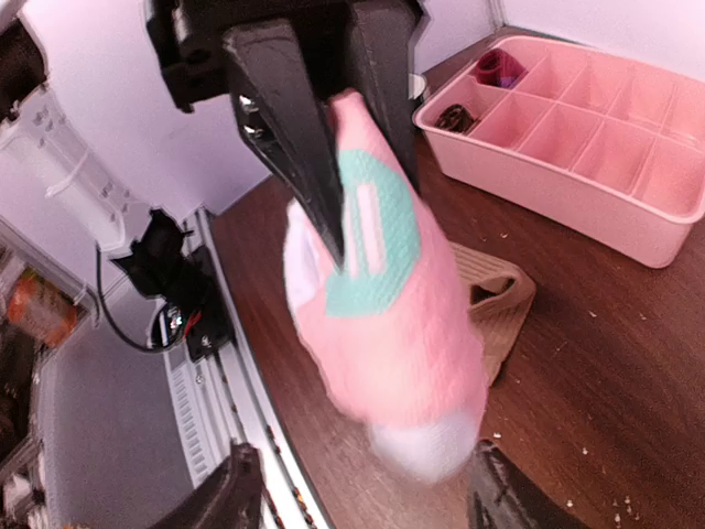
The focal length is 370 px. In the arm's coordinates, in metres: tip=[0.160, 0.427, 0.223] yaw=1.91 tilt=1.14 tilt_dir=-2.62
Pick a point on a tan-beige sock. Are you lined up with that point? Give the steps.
Tan-beige sock: at (500, 291)
Where the gripper would land, going straight down: (469, 492)
Error right in the image ~ 0.052 m
Error up in the image ~ 0.132 m
Image right, in the arm's axes = (cos(yaw), sin(yaw)) = (cos(1.91), sin(1.91)) = (-0.333, 0.943)
Image up, in the arm's axes = (-sin(yaw), cos(yaw)) = (-0.943, -0.333)
Move = error right * image right + error up * image up = 0.052 * (-0.333, 0.943) + 0.132 * (-0.943, -0.333) = (-0.142, 0.005) m
New position = tip + move = (0.160, 0.427) + (-0.142, 0.005) = (0.018, 0.432) m
Distance to move = sqrt((-0.142)**2 + 0.005**2) = 0.142 m
Lined up (within 0.02 m)? 0.142 >= 0.02, so no
